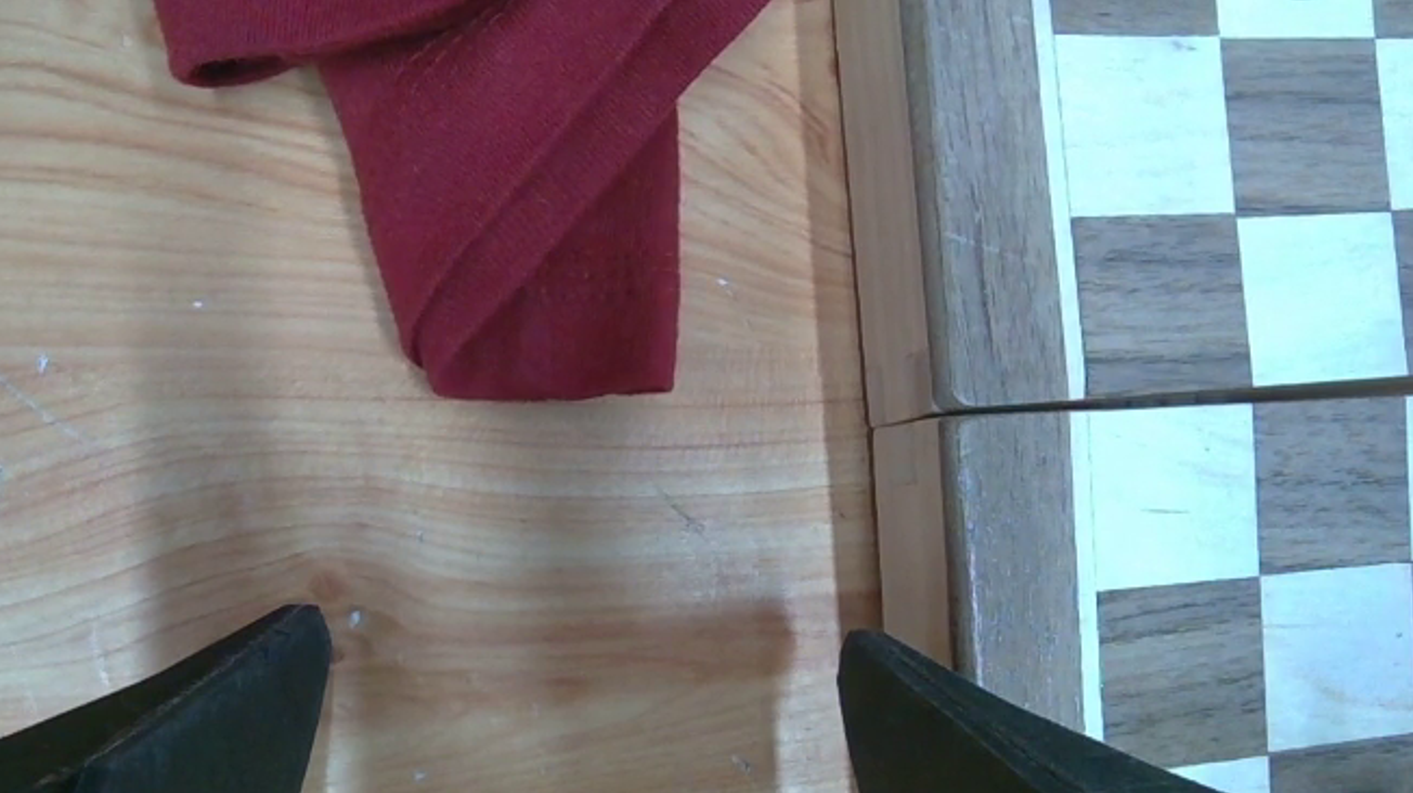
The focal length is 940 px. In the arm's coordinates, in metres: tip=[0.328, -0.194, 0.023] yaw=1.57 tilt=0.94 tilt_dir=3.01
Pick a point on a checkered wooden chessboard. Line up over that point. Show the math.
Checkered wooden chessboard: pixel (1266, 120)
Where the gripper would land: (569, 636)
Offset right in the picture ≈ 0.110 m
Offset up in the picture ≈ 0.088 m
Picture right, in the arm's axes = (cos(yaw), sin(yaw)) = (cos(1.57), sin(1.57)) = (0.001, 1.000)
Picture up, in the arm's axes = (-sin(yaw), cos(yaw)) = (-1.000, 0.001)
Move = offset right × picture right + offset up × picture up = 0.110 × (0.001, 1.000) + 0.088 × (-1.000, 0.001) = (-0.088, 0.110) m
Goal = tip + move = (0.328, -0.194) + (-0.088, 0.110) = (0.240, -0.084) m
Length of the move = √((-0.088)² + 0.110²) = 0.141 m
Lined up already (within 0.02 m)? 0.141 ≥ 0.02, so no
